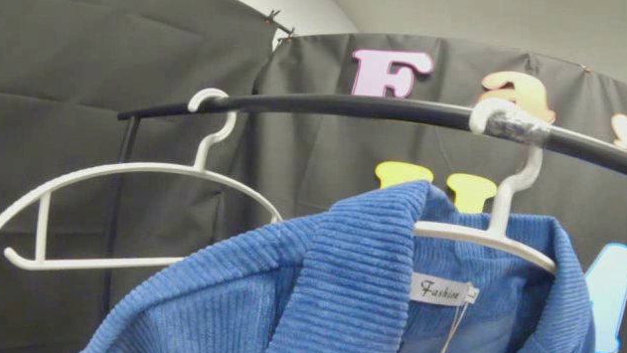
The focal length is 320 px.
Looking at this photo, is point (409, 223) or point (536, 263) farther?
point (536, 263)

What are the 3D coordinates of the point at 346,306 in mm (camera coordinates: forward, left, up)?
(106, -13, -53)

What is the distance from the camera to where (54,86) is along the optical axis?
594 mm

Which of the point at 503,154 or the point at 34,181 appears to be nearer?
the point at 34,181

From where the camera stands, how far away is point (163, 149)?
2.862 feet

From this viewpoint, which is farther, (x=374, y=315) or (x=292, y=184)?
(x=292, y=184)

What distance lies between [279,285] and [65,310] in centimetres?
87.6

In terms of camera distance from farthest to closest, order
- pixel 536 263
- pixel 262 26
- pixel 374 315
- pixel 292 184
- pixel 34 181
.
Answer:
pixel 262 26 → pixel 292 184 → pixel 34 181 → pixel 536 263 → pixel 374 315

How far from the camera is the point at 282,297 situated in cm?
12.5

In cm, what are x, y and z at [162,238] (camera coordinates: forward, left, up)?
(84.8, 44.9, -19.0)

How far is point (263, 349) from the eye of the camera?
0.374ft

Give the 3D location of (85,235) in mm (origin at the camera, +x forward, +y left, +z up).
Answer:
(661, 592, -136)

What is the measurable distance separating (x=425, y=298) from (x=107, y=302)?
492 mm

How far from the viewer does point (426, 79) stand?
0.93 metres

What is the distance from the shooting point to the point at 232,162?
1028 mm

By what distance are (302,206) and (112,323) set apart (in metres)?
0.81

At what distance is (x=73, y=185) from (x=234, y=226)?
0.51 m

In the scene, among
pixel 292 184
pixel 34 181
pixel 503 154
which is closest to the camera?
pixel 34 181

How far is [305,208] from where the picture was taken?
915 millimetres

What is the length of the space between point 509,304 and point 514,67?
1.01 m

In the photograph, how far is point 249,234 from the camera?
13.3 centimetres

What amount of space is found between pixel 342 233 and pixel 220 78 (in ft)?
3.52

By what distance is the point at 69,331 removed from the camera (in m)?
0.59
